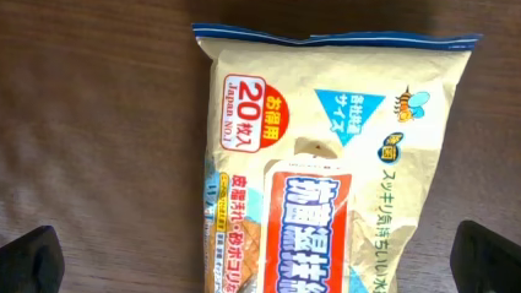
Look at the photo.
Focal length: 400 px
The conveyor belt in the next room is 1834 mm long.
<question>Checking alignment with the wipes at x=326, y=204: does the arm go left or right?</question>
<answer>right</answer>
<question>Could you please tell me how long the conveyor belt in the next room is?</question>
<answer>1834 mm</answer>
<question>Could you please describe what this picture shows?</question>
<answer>A beige plastic packet with colourful Japanese printing lies on a dark brown wooden surface, with dark gripper tips visible at the lower left and right edges.</answer>
